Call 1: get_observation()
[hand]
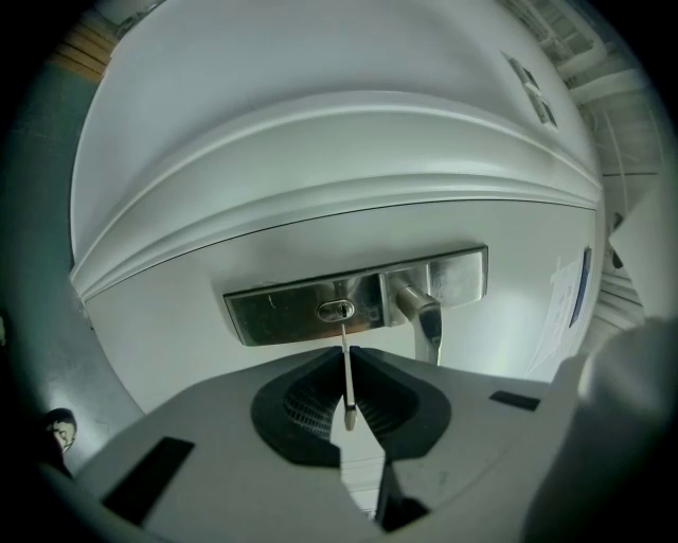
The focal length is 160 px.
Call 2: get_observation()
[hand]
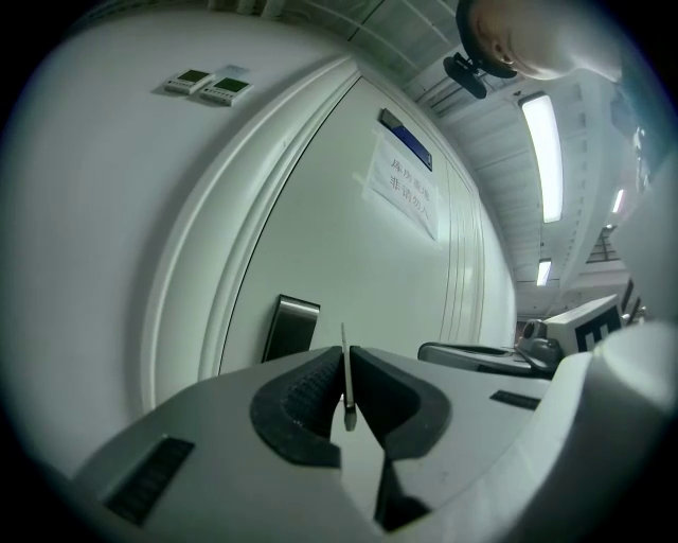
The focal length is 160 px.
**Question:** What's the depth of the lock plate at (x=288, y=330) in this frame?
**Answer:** Around 226 millimetres.

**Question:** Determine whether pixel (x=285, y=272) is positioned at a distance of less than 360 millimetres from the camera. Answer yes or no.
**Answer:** Yes.

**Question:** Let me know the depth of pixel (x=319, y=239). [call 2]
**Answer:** Around 276 millimetres.

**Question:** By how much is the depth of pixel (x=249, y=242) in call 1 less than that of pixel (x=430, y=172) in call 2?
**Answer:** 376 millimetres.

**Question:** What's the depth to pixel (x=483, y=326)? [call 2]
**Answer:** Around 667 millimetres.

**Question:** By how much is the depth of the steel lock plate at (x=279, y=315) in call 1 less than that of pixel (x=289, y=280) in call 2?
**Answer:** 86 millimetres.

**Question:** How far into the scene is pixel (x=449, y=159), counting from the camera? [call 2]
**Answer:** Around 689 millimetres.

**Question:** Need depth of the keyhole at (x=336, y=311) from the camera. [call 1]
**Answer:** Around 160 millimetres.

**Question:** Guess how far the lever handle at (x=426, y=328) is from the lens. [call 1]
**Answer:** Around 116 millimetres.

